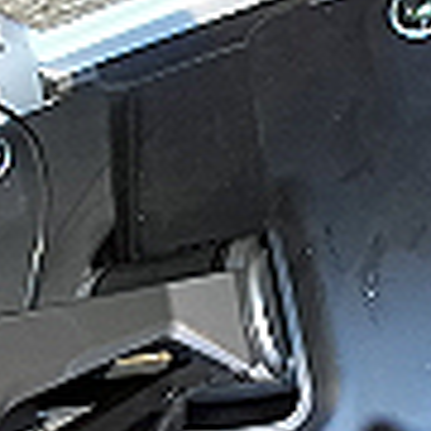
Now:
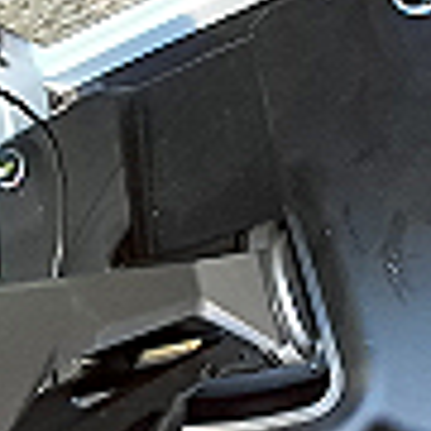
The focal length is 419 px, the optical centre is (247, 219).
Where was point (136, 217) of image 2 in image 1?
[121, 218]
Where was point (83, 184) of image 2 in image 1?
[69, 180]
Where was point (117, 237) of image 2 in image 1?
[99, 238]
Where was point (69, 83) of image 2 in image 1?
[65, 69]
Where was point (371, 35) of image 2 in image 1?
[366, 55]
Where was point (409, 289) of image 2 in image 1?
[384, 314]
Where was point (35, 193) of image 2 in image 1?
[20, 186]
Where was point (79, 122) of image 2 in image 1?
[65, 118]
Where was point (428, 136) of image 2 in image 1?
[414, 162]
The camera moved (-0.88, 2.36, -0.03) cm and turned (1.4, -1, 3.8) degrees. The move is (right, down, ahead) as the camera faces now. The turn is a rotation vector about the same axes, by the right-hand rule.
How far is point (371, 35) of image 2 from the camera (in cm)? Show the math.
Match in image 1: (366, 55)
Lens distortion: small
Corrected for the turn = (366, 55) rotated by (-1.4, 1, -3.8) degrees = (362, 58)
Parallax in y = 58 - 35 = 23 px
Pixels from centre = 58 - 219 = -161 px
Depth = (focal length × move down - pixels from centre × move ahead) / parallax = (419 × 2.36 - (-161) × (-0.03)) / 23 = (988.84 - 4.83) / 23 = 984.01 / 23 = 42.8 cm
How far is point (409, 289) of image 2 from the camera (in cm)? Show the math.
Match in image 1: (384, 314)
Lens distortion: small
Corrected for the turn = (384, 314) rotated by (-1.4, 1, -3.8) degrees = (399, 316)
Parallax in y = 316 - 289 = 27 px
Pixels from centre = 316 - 219 = 97 px
Depth = (focal length × move down - pixels from centre × move ahead) / parallax = (419 × 2.36 - 97 × (-0.03)) / 27 = (988.84 - (-2.91)) / 27 = 991.75 / 27 = 36.7 cm
